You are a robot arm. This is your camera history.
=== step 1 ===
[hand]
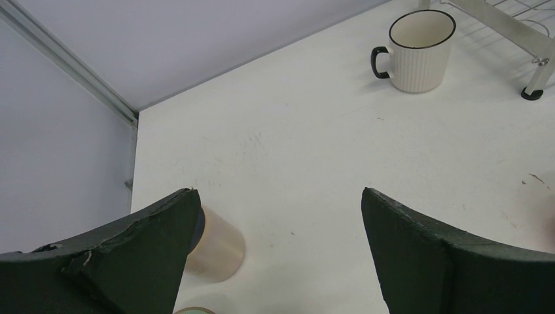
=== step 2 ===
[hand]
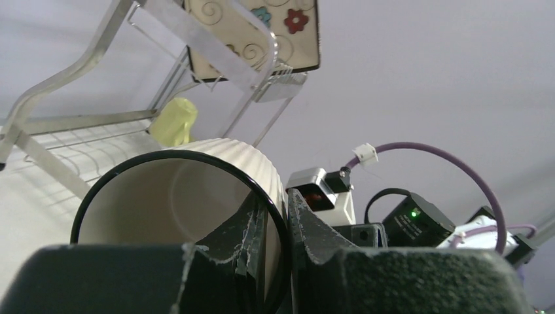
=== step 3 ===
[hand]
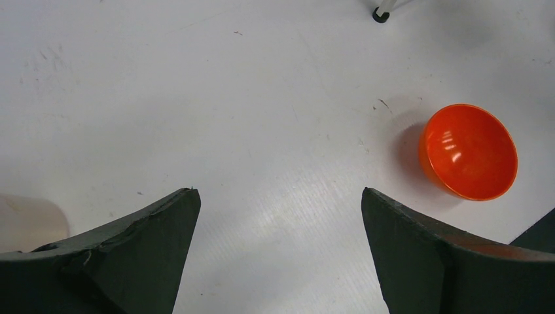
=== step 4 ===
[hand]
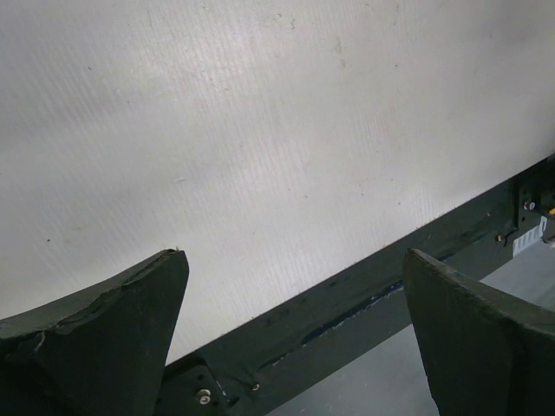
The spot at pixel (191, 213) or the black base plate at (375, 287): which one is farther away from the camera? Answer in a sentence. It would be the black base plate at (375, 287).
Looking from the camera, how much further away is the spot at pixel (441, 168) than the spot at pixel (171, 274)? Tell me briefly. 241 millimetres more distance.
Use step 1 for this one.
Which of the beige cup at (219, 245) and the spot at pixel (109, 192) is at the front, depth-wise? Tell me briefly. The beige cup at (219, 245).
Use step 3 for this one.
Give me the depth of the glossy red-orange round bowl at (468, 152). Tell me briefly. Roughly 350 millimetres from the viewpoint.
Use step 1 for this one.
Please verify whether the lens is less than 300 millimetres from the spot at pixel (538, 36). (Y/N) N
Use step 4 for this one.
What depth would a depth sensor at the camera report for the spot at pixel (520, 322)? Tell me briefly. Around 73 millimetres.
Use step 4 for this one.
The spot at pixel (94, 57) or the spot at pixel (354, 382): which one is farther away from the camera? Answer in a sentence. That's the spot at pixel (354, 382).
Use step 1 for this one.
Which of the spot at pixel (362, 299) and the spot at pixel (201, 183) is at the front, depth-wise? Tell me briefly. The spot at pixel (362, 299), I think.
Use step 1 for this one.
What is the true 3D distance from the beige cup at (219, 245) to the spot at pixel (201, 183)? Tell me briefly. Best guess: 197 millimetres.
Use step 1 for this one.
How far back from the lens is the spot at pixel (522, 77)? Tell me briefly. 432 millimetres from the camera.
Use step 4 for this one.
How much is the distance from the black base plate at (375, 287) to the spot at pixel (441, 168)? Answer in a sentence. I get 141 millimetres.
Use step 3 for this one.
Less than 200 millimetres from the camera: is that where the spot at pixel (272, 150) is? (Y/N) N
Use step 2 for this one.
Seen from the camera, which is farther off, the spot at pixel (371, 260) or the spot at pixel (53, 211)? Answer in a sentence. The spot at pixel (53, 211) is the more distant one.
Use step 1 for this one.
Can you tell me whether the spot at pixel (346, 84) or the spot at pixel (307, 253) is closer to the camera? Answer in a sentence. The closer one is the spot at pixel (307, 253).
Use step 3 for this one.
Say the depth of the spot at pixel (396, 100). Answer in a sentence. The camera is 392 millimetres from the spot at pixel (396, 100).
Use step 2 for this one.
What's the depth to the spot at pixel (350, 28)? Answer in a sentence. I'd say 674 millimetres.
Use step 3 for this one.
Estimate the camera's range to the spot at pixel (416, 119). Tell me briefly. Approximately 386 millimetres.
